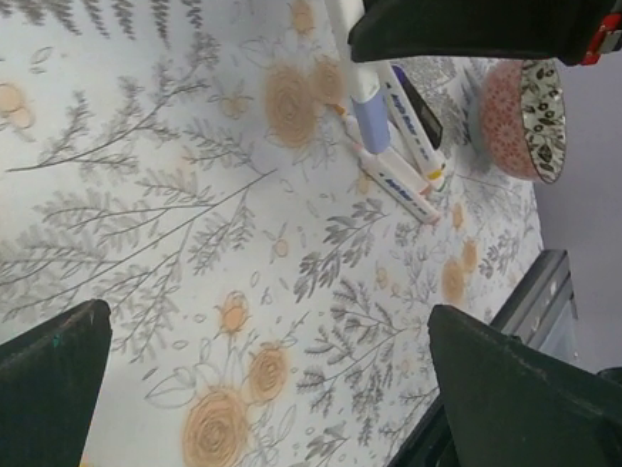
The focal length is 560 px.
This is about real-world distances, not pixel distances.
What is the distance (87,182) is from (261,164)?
3.87 inches

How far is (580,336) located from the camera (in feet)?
2.355

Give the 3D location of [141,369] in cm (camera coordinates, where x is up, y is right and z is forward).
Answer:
(-5.5, -6.9, 22.1)

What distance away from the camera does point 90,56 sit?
0.212m

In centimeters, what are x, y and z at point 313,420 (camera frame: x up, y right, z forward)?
(-10.3, 0.1, 30.5)

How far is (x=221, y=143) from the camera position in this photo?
0.264 metres

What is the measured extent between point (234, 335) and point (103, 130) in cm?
11.0

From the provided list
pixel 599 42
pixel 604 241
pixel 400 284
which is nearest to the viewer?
pixel 599 42

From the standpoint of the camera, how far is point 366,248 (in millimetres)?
356

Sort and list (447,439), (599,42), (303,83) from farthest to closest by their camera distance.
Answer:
(447,439), (303,83), (599,42)

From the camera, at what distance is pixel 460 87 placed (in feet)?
1.594

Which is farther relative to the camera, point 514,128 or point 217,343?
point 514,128

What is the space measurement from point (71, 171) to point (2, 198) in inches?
1.11

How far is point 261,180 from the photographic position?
0.284 m

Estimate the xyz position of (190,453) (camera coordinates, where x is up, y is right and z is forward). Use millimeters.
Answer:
(-96, -53, 238)

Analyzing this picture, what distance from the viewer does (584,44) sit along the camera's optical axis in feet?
0.679

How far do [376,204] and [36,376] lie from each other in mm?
287

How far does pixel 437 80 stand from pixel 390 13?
0.266m

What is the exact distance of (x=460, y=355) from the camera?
4.98 inches

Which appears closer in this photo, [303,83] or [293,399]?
[293,399]

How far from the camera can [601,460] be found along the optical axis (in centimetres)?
7.4

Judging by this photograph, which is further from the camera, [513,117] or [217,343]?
[513,117]

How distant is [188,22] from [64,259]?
0.123 m
